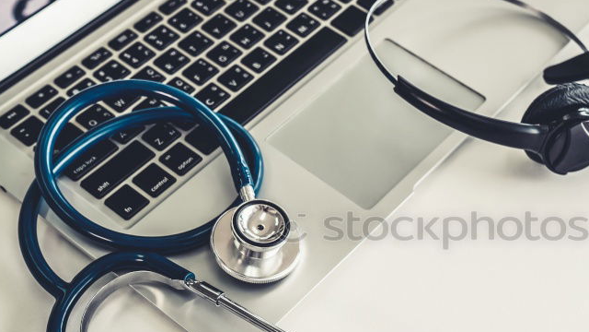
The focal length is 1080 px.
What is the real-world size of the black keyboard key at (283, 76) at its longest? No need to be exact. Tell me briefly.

90mm or so.

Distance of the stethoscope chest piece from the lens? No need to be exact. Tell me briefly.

Roughly 614mm from the viewpoint.

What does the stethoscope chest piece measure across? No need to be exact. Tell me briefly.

Somewhere near 48mm.

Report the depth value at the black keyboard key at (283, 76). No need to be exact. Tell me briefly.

The black keyboard key at (283, 76) sits about 711mm away.

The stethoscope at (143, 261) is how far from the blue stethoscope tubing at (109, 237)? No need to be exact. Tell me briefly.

The distance is about 27mm.

